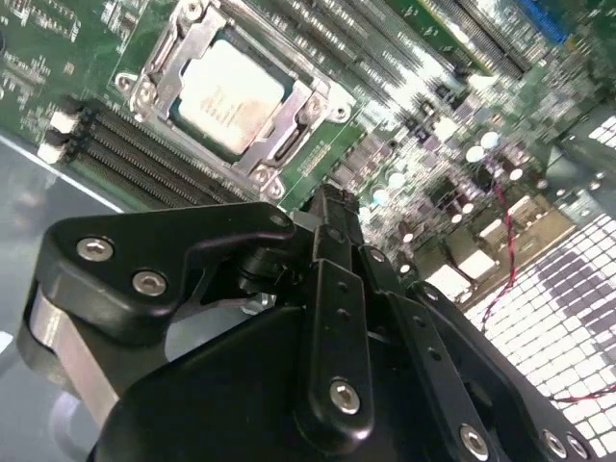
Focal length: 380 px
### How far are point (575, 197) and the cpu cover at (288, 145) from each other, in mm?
144 mm

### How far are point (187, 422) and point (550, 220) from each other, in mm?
200 mm

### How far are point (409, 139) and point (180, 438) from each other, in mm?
179 mm

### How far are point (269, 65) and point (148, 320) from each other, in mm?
147 mm

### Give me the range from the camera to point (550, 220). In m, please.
0.193 m

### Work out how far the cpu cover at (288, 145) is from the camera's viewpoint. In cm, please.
19.8 cm

